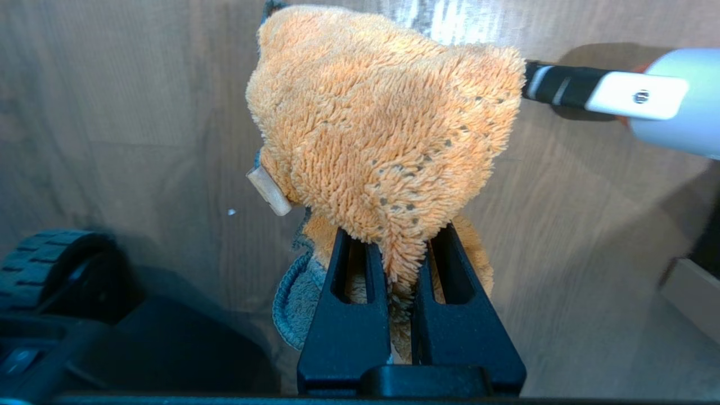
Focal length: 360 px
At what distance from the camera does point [142, 27] appear in centimetres?
Answer:
I'd say 37.6 centimeters.
At what distance from the camera does point [246, 217] appear in centimetres?
Answer:
I'd say 45.8 centimeters.
At what distance from the camera does point [151, 209] appear in centimetres?
Answer:
I'd say 45.8 centimeters.
At what distance from the camera does point [152, 140] appear in centimetres?
Answer:
I'd say 42.3 centimeters.
